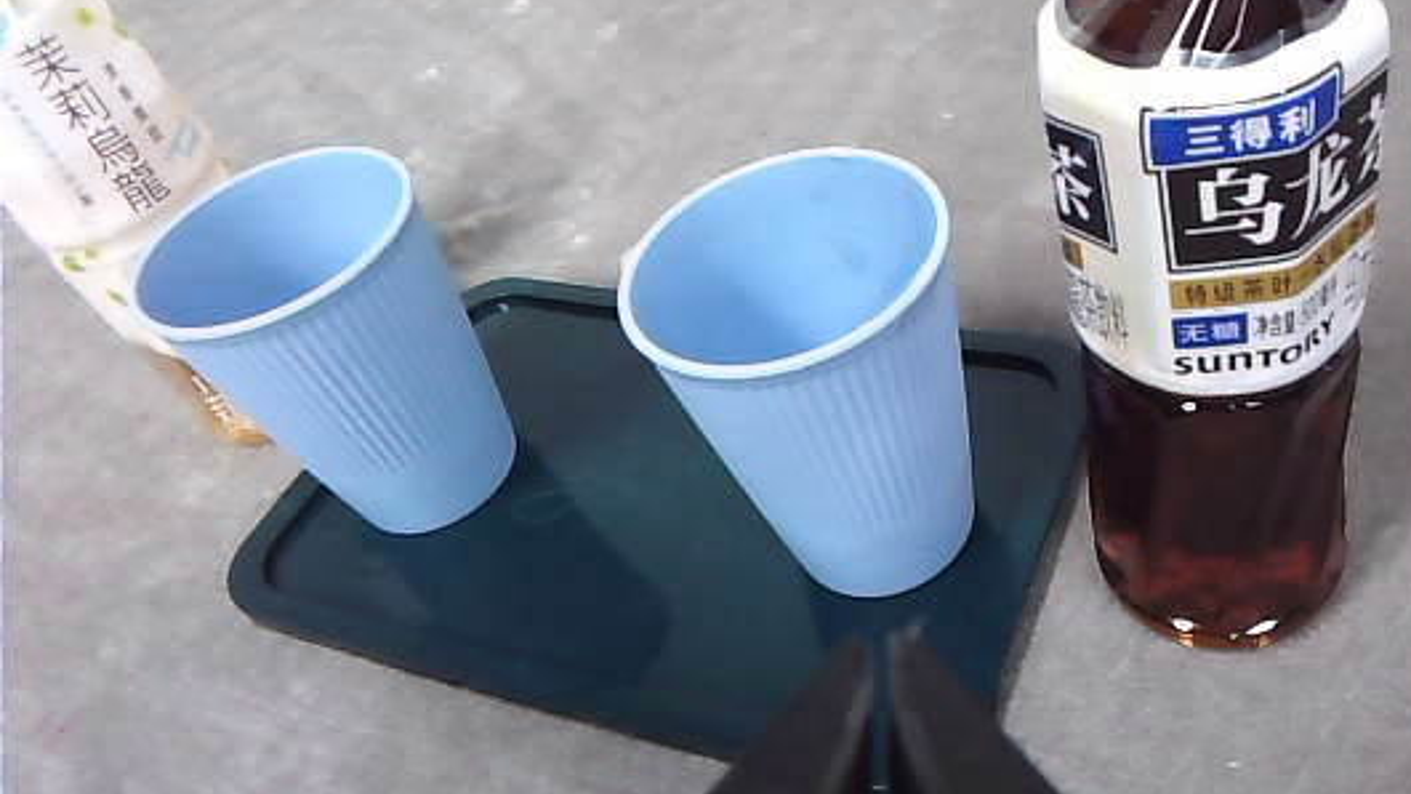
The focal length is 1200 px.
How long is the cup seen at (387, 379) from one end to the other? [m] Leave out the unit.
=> 0.119
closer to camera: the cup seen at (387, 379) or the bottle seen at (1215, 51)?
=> bottle
